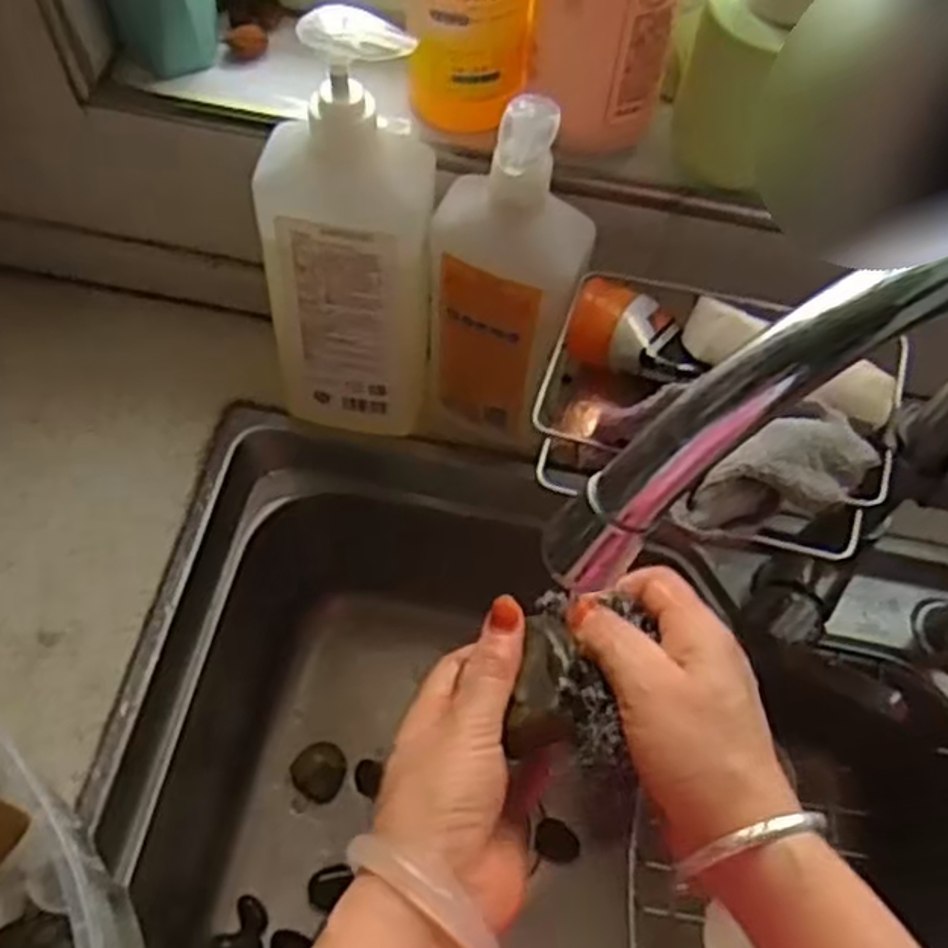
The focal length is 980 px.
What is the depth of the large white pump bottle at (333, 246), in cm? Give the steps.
Opposite edges: (352, 5), (333, 426)
True size ≈ 24.6 cm
Size in pixels = √((352 − 333)² + (426 − 5)²) = 421 px
Distance from the camera = focal length × true size / size in pixels = 980 × 24.6 / 421 = 57.3 cm
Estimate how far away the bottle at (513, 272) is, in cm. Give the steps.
Opposite edges: (552, 100), (449, 437)
True size ≈ 20.7 cm
Size in pixels = √((552 − 449)² + (437 − 100)²) = 352 px
Distance from the camera = focal length × true size / size in pixels = 980 × 20.7 / 352 = 57.6 cm
